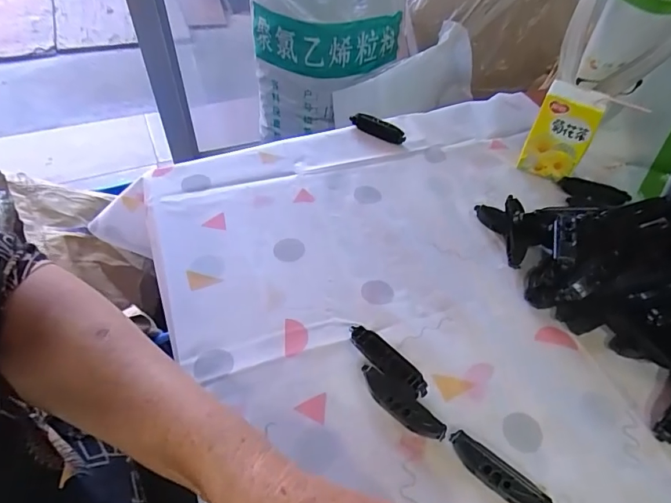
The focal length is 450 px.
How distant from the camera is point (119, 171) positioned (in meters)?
1.412

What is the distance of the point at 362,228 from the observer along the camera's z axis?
493 mm

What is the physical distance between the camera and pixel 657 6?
41.4 centimetres

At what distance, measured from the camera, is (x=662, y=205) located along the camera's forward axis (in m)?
0.452

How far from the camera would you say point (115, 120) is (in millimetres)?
1489

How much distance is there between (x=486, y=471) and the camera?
0.327 meters

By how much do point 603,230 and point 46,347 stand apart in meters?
0.477

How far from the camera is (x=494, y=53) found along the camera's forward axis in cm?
98.7

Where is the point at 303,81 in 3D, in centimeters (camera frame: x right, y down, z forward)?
(-7.1, -37.6, 101.0)

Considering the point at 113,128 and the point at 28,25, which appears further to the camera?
the point at 28,25

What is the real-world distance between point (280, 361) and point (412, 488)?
14.3cm

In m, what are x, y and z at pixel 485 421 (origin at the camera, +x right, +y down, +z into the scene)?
(0.122, 0.138, 0.362)

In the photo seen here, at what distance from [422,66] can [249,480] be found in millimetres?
853

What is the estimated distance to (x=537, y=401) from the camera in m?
0.373

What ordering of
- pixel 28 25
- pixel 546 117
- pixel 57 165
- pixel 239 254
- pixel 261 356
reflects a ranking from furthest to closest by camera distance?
pixel 28 25 > pixel 57 165 > pixel 546 117 > pixel 239 254 > pixel 261 356

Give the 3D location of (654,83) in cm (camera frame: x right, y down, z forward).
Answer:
(36.0, -19.0, 49.4)

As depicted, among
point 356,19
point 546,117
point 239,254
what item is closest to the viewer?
point 239,254

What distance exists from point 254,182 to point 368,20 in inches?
22.10

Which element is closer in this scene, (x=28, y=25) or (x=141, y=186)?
(x=141, y=186)

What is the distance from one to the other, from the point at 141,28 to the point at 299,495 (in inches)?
47.39

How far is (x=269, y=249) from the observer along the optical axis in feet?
1.524

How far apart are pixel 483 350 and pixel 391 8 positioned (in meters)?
0.909

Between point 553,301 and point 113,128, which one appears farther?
point 113,128
